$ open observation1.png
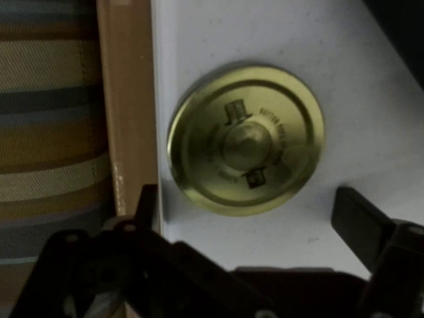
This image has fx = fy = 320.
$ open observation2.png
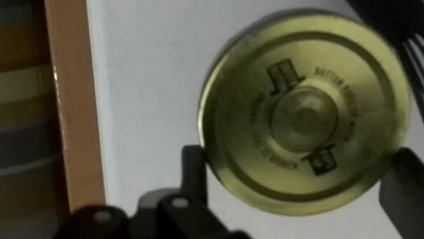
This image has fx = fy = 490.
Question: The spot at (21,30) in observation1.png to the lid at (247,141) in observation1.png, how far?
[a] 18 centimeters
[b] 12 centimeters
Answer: [b] 12 centimeters

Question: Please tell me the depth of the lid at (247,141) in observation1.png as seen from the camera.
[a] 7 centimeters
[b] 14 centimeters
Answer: [b] 14 centimeters

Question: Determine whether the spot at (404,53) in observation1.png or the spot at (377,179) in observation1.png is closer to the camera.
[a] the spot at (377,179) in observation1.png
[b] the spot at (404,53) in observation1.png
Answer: [b] the spot at (404,53) in observation1.png

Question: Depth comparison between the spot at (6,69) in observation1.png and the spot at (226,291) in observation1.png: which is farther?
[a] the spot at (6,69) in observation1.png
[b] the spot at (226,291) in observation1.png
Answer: [a] the spot at (6,69) in observation1.png

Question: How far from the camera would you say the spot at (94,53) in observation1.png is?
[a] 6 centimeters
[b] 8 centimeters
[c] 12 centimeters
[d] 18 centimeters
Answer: [d] 18 centimeters

